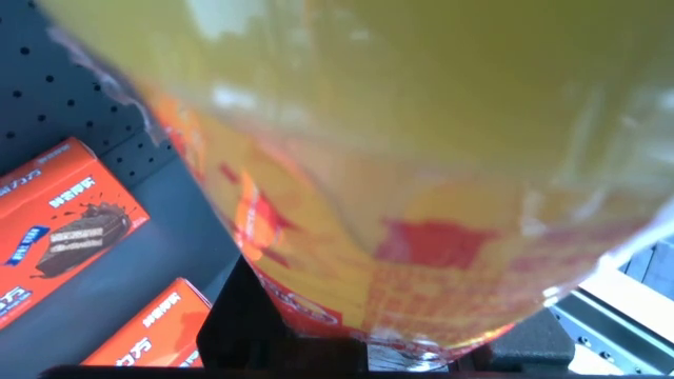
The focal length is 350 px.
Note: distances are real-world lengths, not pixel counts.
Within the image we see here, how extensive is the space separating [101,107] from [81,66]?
0.124ft

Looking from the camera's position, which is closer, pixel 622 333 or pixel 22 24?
pixel 22 24

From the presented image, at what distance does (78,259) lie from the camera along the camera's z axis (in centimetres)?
30.8

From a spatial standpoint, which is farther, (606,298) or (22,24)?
(606,298)

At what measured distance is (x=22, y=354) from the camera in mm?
277

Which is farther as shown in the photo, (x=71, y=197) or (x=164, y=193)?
(x=164, y=193)

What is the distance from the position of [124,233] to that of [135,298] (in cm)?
6.8

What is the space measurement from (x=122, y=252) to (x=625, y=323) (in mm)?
543

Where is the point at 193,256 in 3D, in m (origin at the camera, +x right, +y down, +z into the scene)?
(-0.134, 0.059, 0.324)

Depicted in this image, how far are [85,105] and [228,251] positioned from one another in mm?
177

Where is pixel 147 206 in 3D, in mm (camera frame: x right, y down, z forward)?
(-195, 14, 357)

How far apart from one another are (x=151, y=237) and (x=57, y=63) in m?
0.165

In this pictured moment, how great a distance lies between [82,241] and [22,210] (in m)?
0.061

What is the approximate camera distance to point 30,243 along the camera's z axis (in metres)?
0.265

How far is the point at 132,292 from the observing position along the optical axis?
0.305 meters

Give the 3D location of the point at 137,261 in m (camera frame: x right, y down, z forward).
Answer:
(-0.186, 0.064, 0.321)

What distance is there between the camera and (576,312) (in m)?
0.404

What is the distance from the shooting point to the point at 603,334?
391mm

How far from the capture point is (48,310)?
0.975 feet

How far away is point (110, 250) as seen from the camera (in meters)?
0.330

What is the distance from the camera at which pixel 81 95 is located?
290 mm
